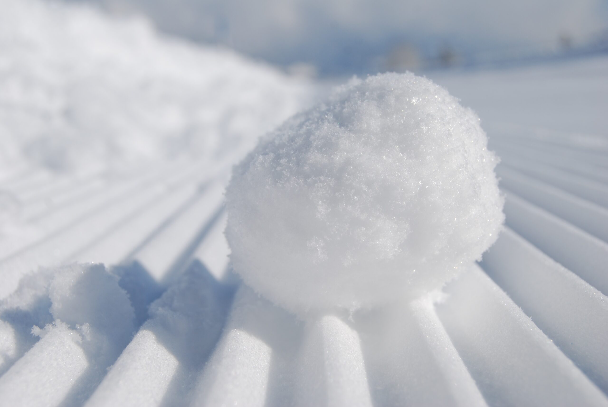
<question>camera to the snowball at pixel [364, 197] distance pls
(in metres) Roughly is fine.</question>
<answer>The snowball at pixel [364, 197] has a depth from the camera of 0.14 m.</answer>
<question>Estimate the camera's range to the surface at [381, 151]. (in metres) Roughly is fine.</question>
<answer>The distance from the camera to the surface at [381, 151] is 0.15 m.</answer>
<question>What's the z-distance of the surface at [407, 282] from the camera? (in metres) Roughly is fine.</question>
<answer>The estimated depth of the surface at [407, 282] from the camera is 0.15 m.</answer>
